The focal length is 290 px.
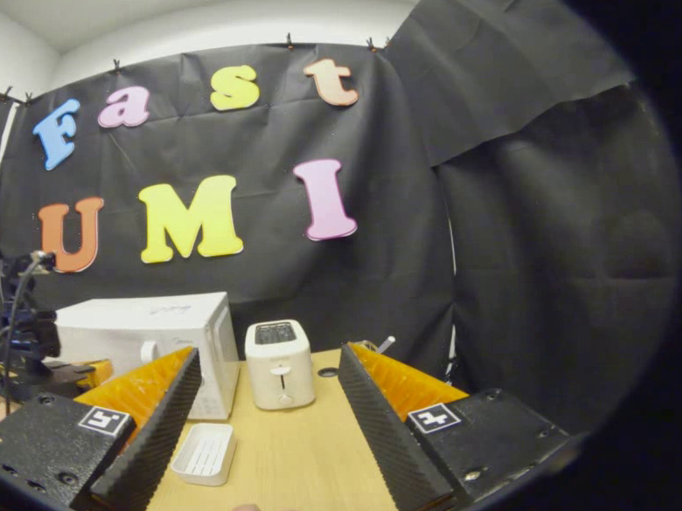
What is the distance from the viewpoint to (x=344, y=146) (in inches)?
36.88

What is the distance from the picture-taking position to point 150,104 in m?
0.750

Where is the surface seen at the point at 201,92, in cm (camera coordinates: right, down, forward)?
(-49.8, -74.2, 82.1)

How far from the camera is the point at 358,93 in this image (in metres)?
0.969

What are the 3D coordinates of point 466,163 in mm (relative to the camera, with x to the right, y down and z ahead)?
(436, -320, 812)

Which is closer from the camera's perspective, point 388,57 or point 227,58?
point 227,58

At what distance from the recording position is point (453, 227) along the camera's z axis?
0.949 metres

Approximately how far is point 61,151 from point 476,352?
1801 millimetres

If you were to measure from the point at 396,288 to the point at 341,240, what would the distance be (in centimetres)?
27.1

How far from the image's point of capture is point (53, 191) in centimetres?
59.6

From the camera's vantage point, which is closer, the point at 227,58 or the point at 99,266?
the point at 99,266

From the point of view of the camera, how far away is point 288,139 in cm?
90.0

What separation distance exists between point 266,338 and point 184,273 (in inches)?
17.99

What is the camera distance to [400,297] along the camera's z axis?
96.3cm

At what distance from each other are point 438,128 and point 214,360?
1.037 metres

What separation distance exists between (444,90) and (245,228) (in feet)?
2.965

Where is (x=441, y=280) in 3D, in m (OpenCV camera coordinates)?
(0.375, 0.106, 0.984)

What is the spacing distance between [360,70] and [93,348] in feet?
4.637

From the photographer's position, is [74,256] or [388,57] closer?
[74,256]

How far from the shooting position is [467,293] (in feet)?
2.974

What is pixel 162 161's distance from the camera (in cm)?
77.8
